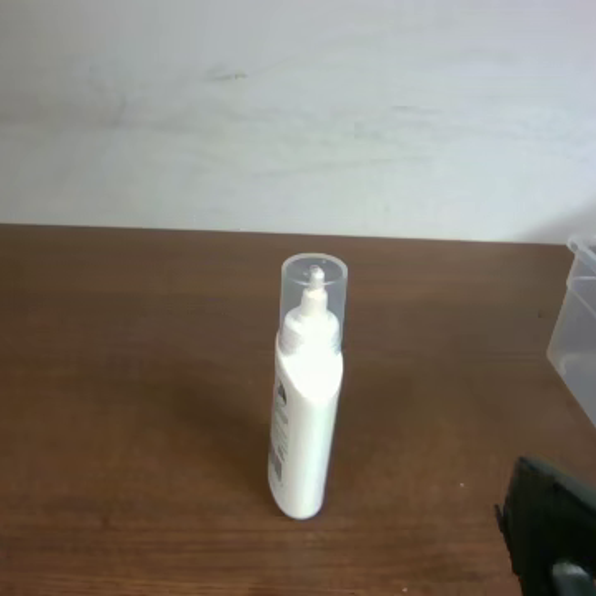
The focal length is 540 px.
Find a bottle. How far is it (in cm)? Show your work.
Location: (308, 361)
Edge pixels: (274, 385), (340, 388)
Size in pixels = √((340 − 274)² + (388 − 385)²) = 66 px
Physical size ≈ 3.0 cm
Distance from the camera = focal length × physical size ÷ size in pixels = 540 × 3.0 ÷ 66 = 24.5 cm
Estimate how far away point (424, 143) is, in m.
0.570
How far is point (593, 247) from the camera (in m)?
0.377
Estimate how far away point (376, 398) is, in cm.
37.8
